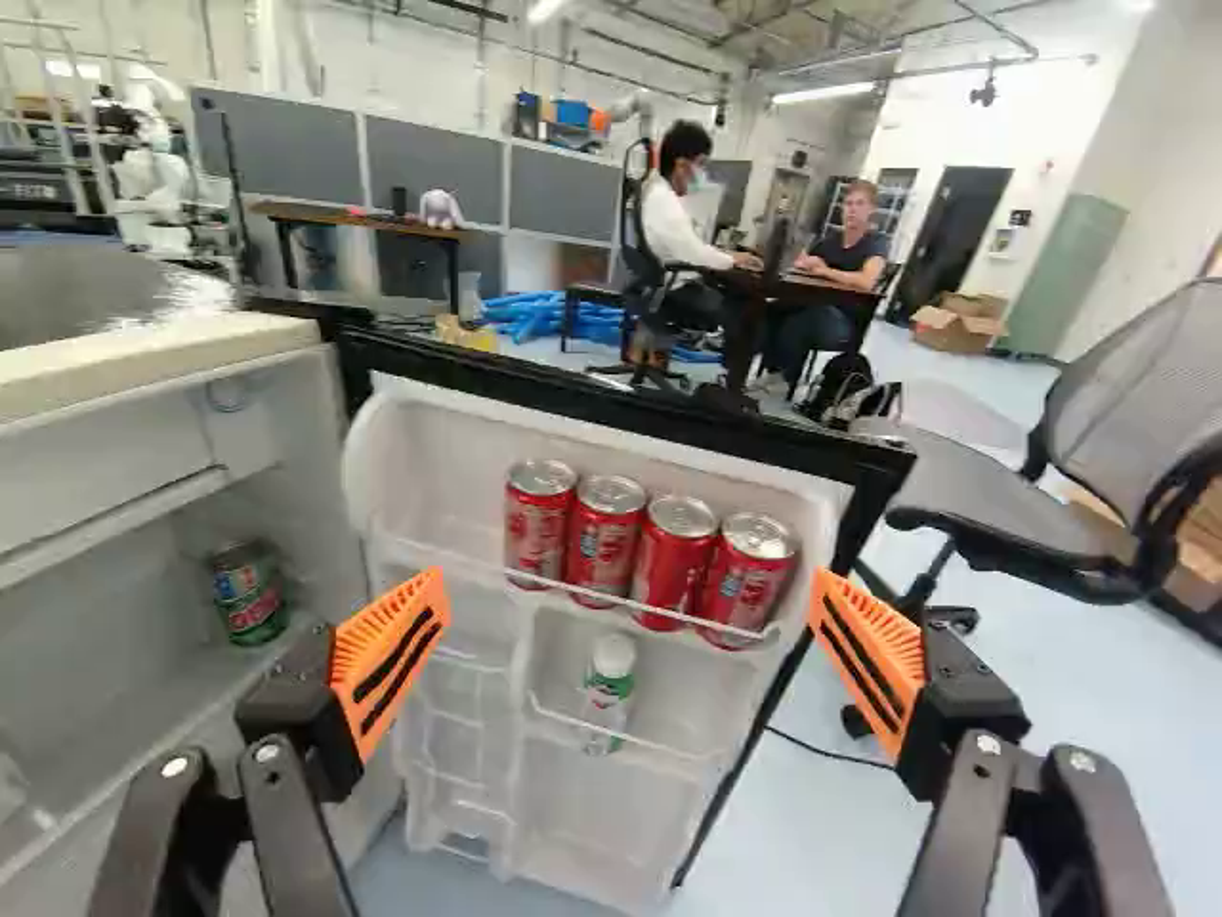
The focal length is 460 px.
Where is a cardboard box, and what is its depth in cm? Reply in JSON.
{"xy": [957, 323], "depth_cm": 550.2}
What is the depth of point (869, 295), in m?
2.337
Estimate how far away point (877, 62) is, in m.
5.986
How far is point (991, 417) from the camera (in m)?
3.472
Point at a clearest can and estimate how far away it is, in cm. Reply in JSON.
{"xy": [604, 524], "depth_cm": 34.1}
